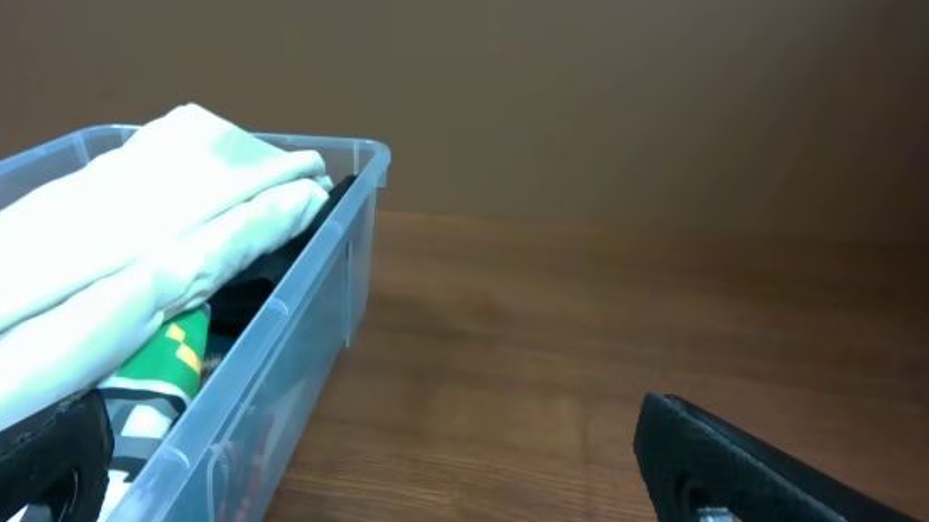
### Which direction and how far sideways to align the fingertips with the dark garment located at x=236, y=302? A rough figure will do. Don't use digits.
three inches left

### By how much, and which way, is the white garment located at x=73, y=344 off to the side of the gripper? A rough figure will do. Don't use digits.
five inches left

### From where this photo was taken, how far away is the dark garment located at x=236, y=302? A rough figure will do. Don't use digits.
twelve inches

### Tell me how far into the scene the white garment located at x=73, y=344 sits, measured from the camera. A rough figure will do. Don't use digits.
nine inches

